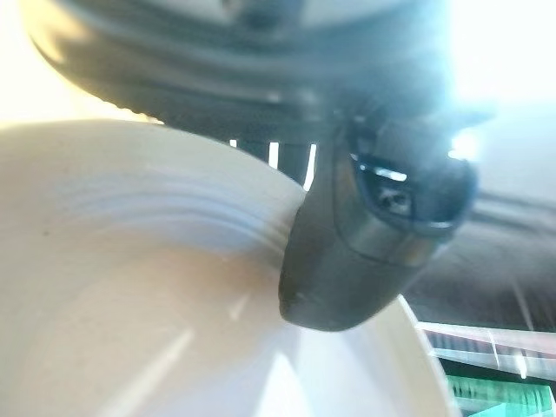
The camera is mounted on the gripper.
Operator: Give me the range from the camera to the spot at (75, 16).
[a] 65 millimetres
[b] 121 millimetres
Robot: a
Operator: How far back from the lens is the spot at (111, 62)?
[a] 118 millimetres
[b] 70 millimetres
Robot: b
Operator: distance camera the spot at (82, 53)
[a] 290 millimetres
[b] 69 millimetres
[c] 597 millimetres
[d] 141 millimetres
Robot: b
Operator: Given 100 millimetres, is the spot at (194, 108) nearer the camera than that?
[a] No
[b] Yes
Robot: b
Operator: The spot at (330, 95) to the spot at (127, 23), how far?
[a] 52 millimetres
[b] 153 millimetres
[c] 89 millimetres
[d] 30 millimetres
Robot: a
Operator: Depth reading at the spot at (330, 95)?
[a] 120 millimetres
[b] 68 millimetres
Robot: b
